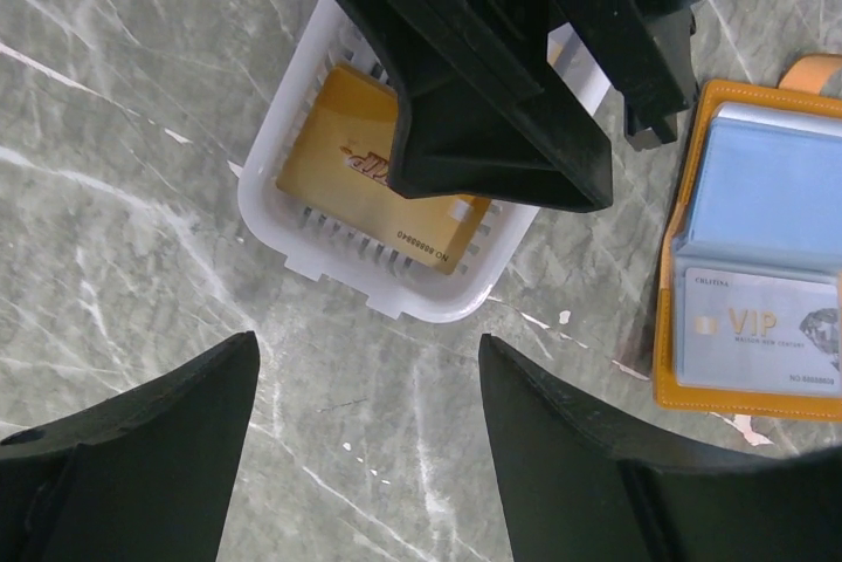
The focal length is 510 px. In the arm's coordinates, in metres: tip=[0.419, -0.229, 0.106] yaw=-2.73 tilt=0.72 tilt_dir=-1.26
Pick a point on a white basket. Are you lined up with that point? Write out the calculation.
White basket: at (325, 248)
Where the gripper would land if lowered straight down: (360, 302)
Gap right in the image ≈ -0.014 m
Gap up in the image ≈ 0.023 m
Image right, in the arm's axes = (cos(yaw), sin(yaw)) = (cos(-2.73), sin(-2.73)) = (-0.916, -0.400)
Image up, in the arm's axes = (-sin(yaw), cos(yaw)) = (0.400, -0.916)
Move = gap right × image right + gap up × image up = -0.014 × (-0.916, -0.400) + 0.023 × (0.400, -0.916) = (0.022, -0.015) m
New position = tip + move = (0.419, -0.229) + (0.022, -0.015) = (0.441, -0.244) m
Distance to move = √(0.022² + (-0.015)²) = 0.027 m
Lined up (within 0.02 m)? 0.027 ≥ 0.02, so no
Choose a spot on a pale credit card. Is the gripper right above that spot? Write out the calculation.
Pale credit card: at (763, 345)
Where the gripper would land if lowered straight down: (360, 302)
Gap right in the image ≈ 0.198 m
Gap up in the image ≈ -0.027 m
Image right, in the arm's axes = (cos(yaw), sin(yaw)) = (cos(-2.73), sin(-2.73)) = (-0.916, -0.400)
Image up, in the arm's axes = (-sin(yaw), cos(yaw)) = (0.400, -0.916)
Move = gap right × image right + gap up × image up = 0.198 × (-0.916, -0.400) + (-0.027) × (0.400, -0.916) = (-0.192, -0.054) m
New position = tip + move = (0.419, -0.229) + (-0.192, -0.054) = (0.227, -0.283) m
Distance to move = √((-0.192)² + (-0.054)²) = 0.199 m
Lined up (within 0.02 m)? 0.199 ≥ 0.02, so no
